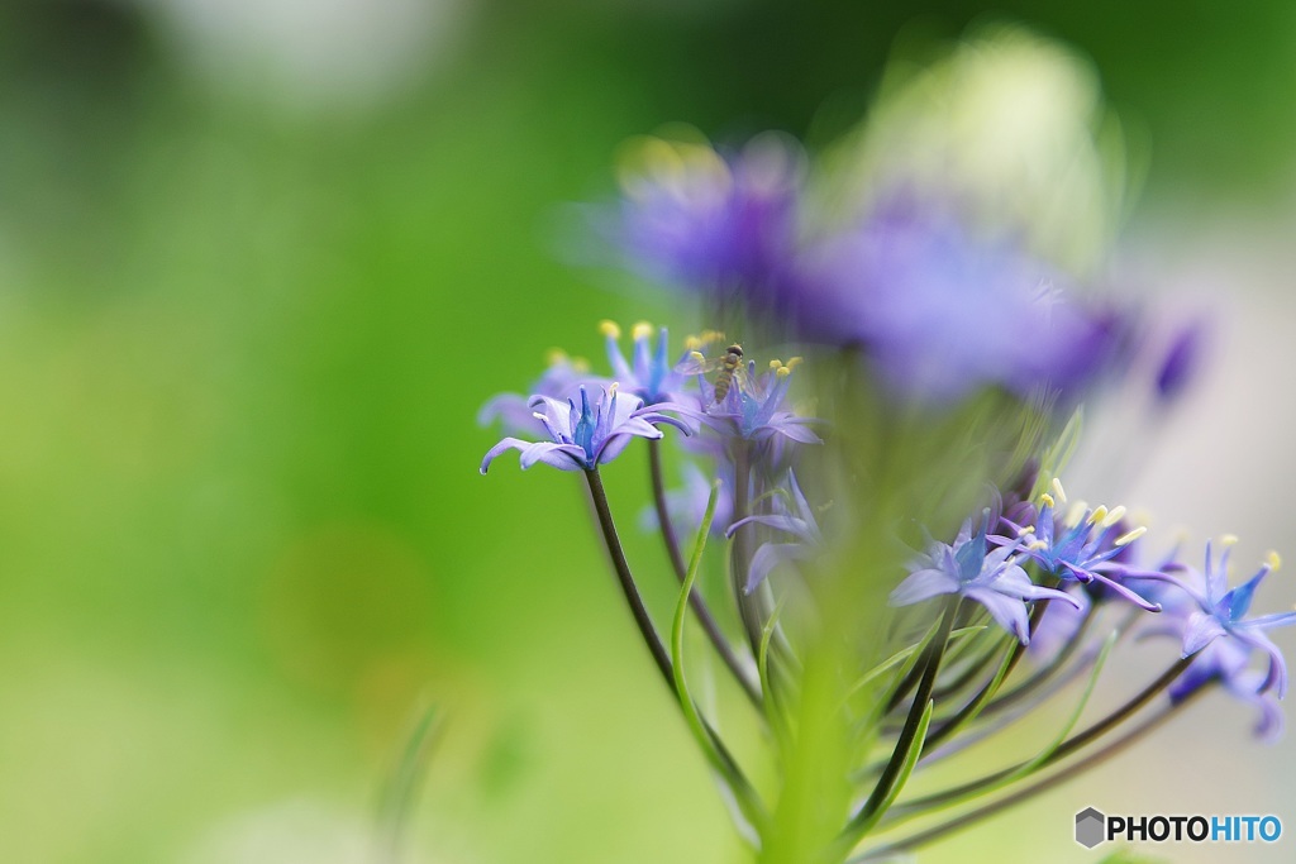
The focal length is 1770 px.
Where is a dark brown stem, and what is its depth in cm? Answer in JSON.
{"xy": [682, 576], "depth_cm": 17.6}
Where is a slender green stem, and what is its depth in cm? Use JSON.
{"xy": [1071, 741], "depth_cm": 18.2}
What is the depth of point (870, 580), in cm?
17.3
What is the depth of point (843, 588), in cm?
17.3
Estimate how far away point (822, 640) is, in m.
0.175
